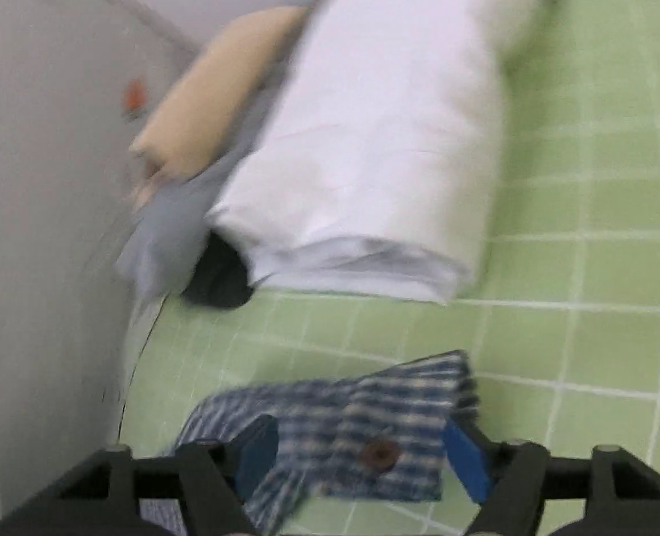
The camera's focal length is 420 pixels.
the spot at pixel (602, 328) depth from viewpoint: 13.9 cm.
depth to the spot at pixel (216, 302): 37.6 cm.
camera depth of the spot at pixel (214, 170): 32.1 cm.
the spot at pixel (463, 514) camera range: 14.2 cm.
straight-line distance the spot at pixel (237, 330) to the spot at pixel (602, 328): 26.3 cm.
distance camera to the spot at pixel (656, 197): 13.9 cm.
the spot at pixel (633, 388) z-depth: 11.9 cm.
